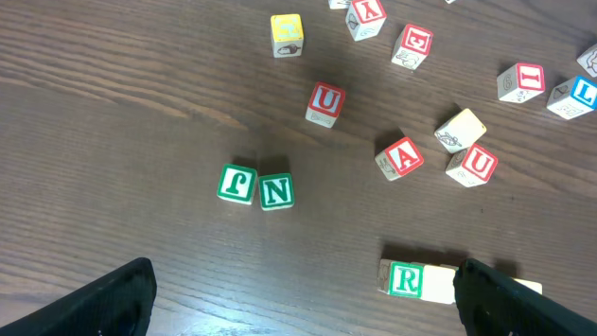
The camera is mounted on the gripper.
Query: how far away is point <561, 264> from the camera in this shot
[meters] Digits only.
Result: 0.312
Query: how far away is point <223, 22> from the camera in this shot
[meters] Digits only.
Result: 0.337
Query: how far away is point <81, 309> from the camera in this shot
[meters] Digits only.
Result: 0.070
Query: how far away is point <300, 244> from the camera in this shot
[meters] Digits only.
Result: 0.296
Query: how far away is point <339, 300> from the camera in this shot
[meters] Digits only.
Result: 0.289
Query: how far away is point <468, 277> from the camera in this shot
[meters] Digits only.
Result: 0.085
